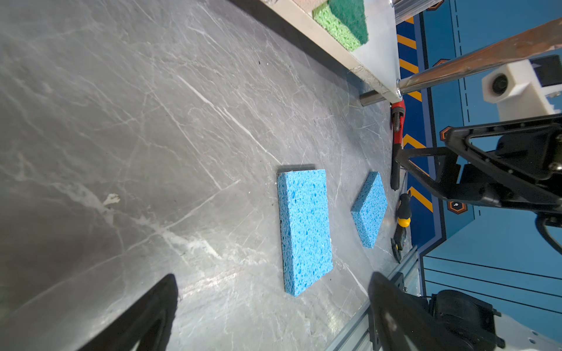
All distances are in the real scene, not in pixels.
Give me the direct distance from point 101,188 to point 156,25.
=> Roughly 11.0 cm in a straight line.
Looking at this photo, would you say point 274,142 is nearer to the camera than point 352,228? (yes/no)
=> yes
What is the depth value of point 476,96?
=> About 54.0 cm.
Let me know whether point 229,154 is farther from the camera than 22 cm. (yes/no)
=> no
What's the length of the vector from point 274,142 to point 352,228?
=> Straight line: 20.6 cm.
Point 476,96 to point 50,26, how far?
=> 81.3 cm or so.
